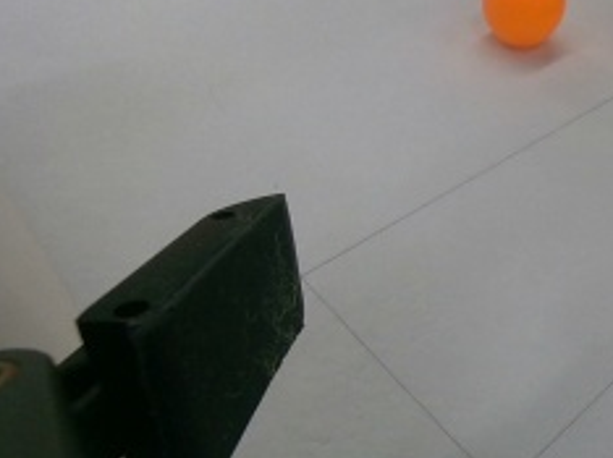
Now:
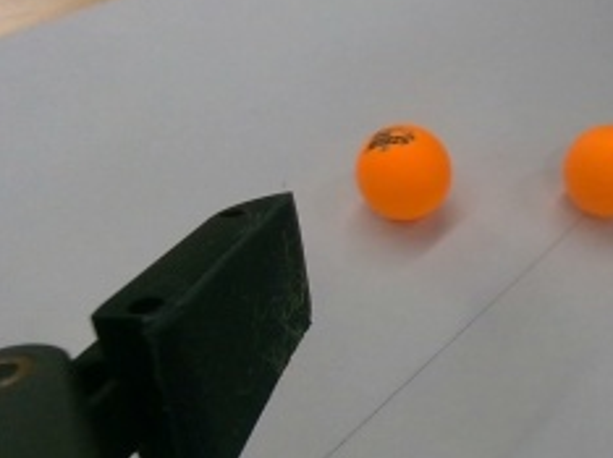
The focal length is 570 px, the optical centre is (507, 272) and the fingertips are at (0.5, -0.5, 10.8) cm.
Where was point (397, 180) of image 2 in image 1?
[518, 2]
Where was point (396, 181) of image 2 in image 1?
[517, 4]
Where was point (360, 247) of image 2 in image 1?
[477, 69]
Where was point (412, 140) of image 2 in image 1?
out of view
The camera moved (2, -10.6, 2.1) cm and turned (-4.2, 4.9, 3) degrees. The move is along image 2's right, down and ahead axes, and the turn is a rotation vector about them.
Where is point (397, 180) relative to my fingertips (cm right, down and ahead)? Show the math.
Same point in image 1: (518, 2)
Lens distortion: small
Corrected for the turn = (518, 2) rotated by (4.2, -4.9, -3) degrees = (453, -51)
Shift in y = -51 - 180 = -231 px
Pixels from centre = -51 - 272 = -323 px
Depth = (focal length · move down - pixels from centre · move ahead) / shift = (570 · (-10.6) - (-323) · 2.1) / (-231) = (-6042 - (-678.3)) / (-231) = -5363.7 / (-231) = 23.2 cm
Right of the camera = (x - centre x) · depth / focal length = (397 - 507) · 23.2 / 570 = -4.5 cm
Down from the camera = (y - centre y) · depth / focal length = (180 - 272) · 23.2 / 570 = -3.7 cm
From the fingertips = (right, down, depth) - fingertips = (-4.5, -3.7, 23.2) - (0.5, -0.5, 10.8) = (-5.0, -3.2, 12.4) cm
Is that point where the fingertips would close? no
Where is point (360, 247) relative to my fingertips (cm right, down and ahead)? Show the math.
Same point in image 1: (477, 69)
Lens distortion: small
Corrected for the turn = (477, 69) rotated by (4.2, -4.9, -3) degrees = (414, 22)
Shift in y = 22 - 247 = -225 px
Pixels from centre = 22 - 272 = -250 px
Depth = (focal length · move down - pixels from centre · move ahead) / shift = (570 · (-10.6) - (-250) · 2.1) / (-225) = (-6042 - (-525)) / (-225) = -5517 / (-225) = 24.5 cm
Right of the camera = (x - centre x) · depth / focal length = (360 - 507) · 24.5 / 570 = -6.3 cm
Down from the camera = (y - centre y) · depth / focal length = (247 - 272) · 24.5 / 570 = -1.1 cm
From the fingertips = (right, down, depth) - fingertips = (-6.3, -1.1, 24.5) - (0.5, -0.5, 10.8) = (-6.8, -0.6, 13.7) cm
Is that point where the fingertips would close? no
